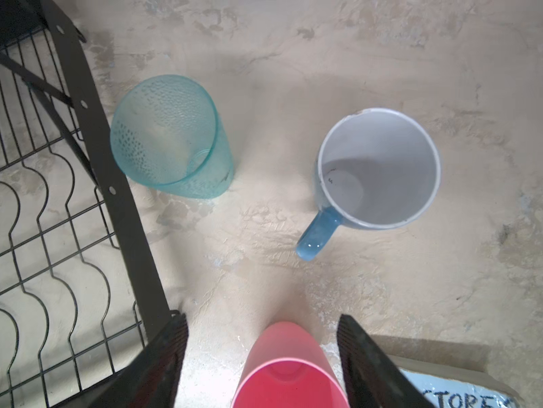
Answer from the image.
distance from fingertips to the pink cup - 185 mm
